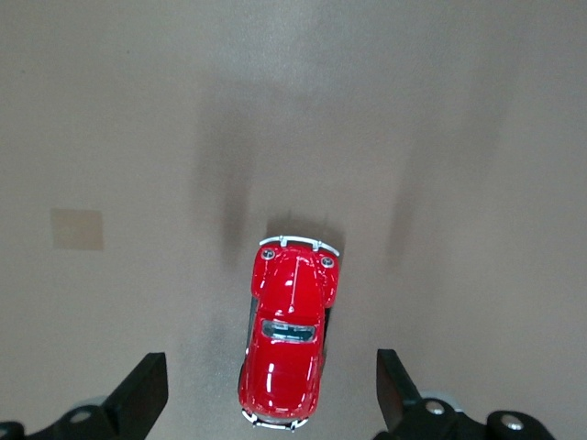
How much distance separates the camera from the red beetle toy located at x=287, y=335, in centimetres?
~17.8 cm
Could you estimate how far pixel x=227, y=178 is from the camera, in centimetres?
~19.4 cm
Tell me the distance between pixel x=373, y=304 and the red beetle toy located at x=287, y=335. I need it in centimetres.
~5.8 cm
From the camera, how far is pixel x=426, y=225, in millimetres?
~197 mm
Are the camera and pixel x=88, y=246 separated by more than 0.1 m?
Yes
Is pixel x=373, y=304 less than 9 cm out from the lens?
No
